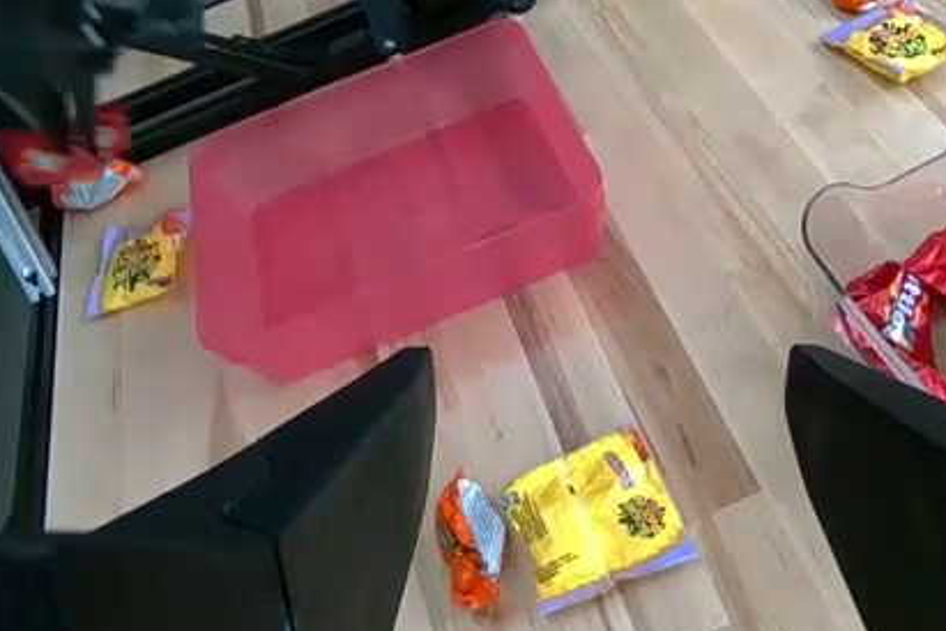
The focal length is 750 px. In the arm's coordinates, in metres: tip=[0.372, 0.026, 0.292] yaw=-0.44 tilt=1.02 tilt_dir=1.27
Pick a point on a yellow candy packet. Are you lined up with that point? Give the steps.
Yellow candy packet: at (590, 505)
Where the gripper would land if lowered straight down: below the picture
Offset right in the picture ≈ -0.058 m
Offset up in the picture ≈ 0.077 m
Picture right, in the arm's axes = (cos(yaw), sin(yaw)) = (cos(-0.44), sin(-0.44)) = (0.905, -0.426)
Picture up, in the arm's axes = (-sin(yaw), cos(yaw)) = (0.426, 0.905)
Move = offset right · picture right + offset up · picture up = -0.058 · (0.905, -0.426) + 0.077 · (0.426, 0.905) = (-0.020, 0.094) m
Target = tip + move = (0.372, 0.026) + (-0.020, 0.094) = (0.352, 0.120) m
Distance to move = √((-0.020)² + 0.094²) = 0.096 m
Lined up (within 0.02 m)? 0.096 ≥ 0.02, so no
